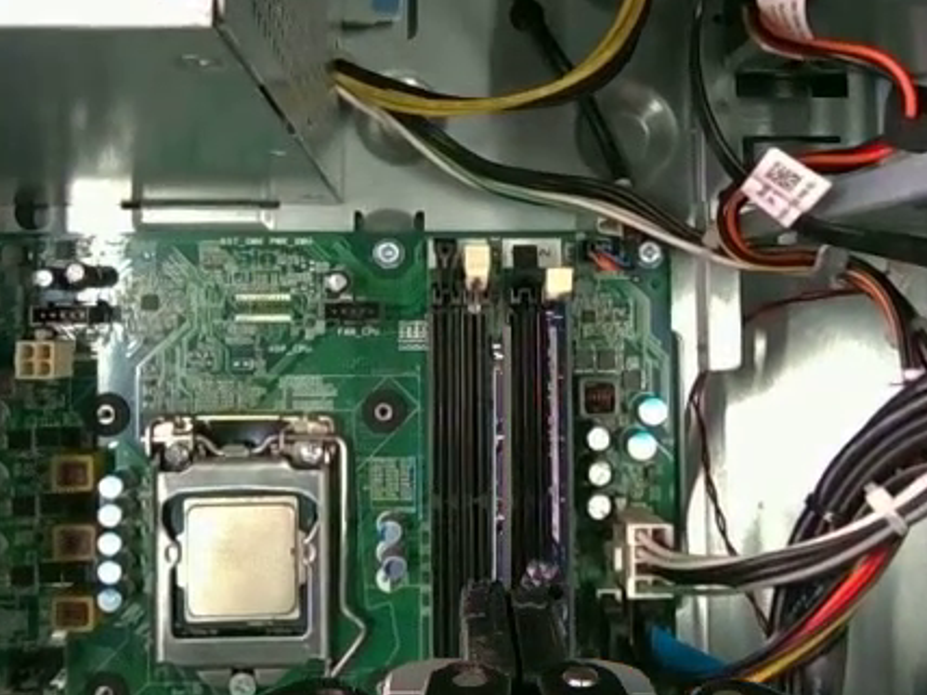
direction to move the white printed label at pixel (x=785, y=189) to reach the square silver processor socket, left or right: left
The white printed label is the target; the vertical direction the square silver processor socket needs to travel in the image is up.
